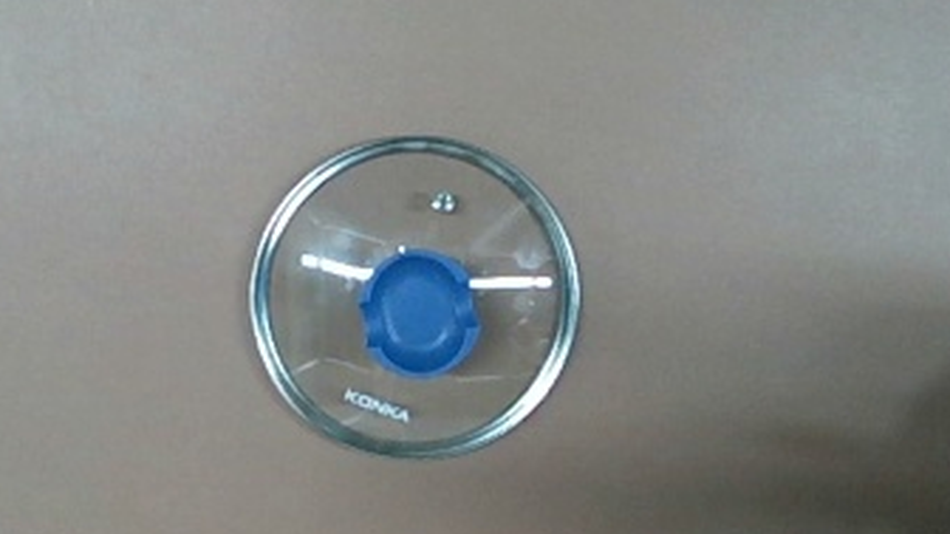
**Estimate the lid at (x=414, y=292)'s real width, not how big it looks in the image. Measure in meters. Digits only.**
0.174

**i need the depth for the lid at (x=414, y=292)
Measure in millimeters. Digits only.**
529

